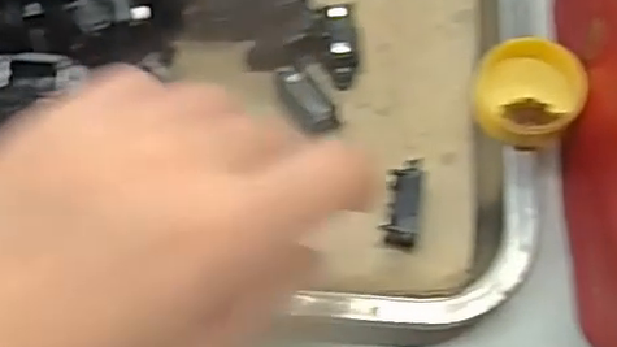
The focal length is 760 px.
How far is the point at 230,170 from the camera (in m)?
0.18

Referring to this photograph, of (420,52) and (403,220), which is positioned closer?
(403,220)

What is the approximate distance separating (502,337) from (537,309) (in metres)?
0.02

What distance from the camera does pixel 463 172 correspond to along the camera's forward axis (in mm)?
308

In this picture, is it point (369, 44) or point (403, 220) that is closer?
point (403, 220)

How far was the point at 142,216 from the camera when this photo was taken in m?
0.17

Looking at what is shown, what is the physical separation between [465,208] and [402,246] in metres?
0.03

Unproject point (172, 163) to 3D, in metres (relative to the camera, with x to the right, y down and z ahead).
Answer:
(-0.031, -0.002, 0.176)

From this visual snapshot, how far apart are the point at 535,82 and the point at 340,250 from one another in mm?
99

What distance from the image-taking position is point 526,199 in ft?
0.95

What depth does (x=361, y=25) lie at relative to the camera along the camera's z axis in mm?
337

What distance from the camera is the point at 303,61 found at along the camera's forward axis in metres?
0.32

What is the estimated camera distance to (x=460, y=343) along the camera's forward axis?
304mm

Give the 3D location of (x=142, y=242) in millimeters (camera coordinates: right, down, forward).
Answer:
(-37, 16, 171)

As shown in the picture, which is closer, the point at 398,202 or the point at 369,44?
the point at 398,202

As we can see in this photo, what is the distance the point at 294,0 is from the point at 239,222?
0.16 meters

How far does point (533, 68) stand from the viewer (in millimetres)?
297

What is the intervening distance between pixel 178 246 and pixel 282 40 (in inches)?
6.42

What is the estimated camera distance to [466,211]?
0.30 meters

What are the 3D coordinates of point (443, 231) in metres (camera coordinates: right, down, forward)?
(0.054, 0.023, 0.302)
